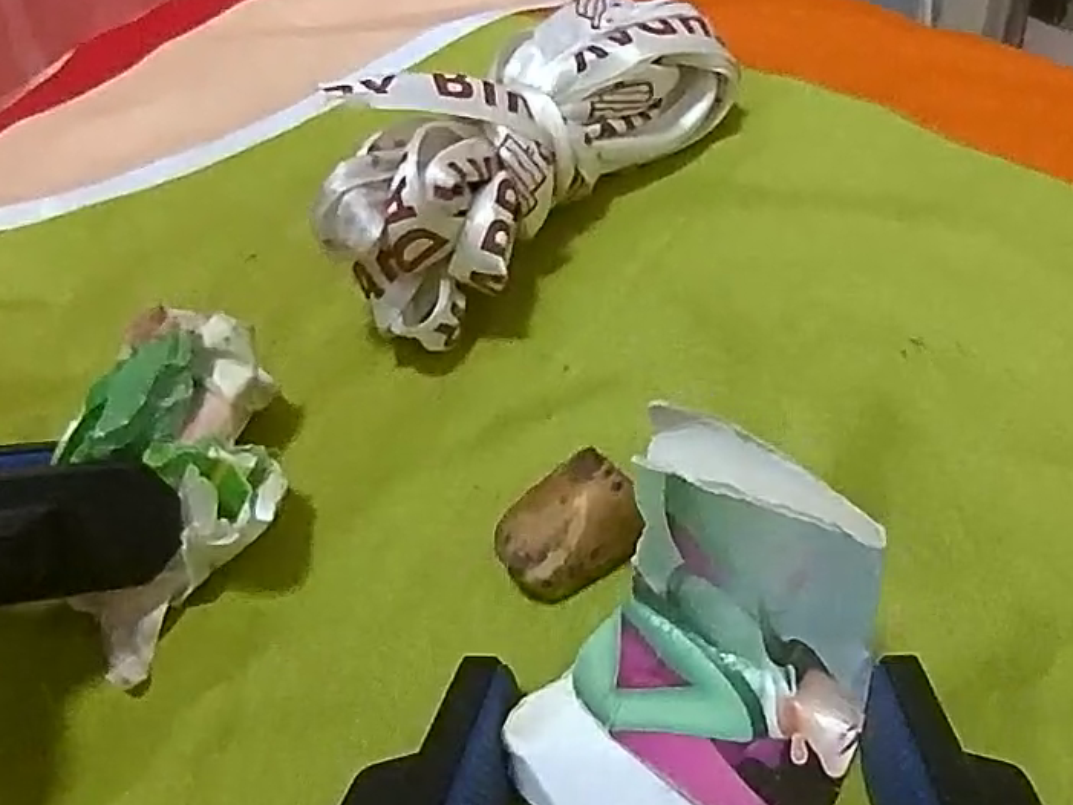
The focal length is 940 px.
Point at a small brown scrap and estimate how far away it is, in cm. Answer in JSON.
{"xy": [571, 525], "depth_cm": 13.1}
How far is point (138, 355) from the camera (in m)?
0.13
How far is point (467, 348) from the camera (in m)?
0.16
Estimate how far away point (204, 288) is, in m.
0.18
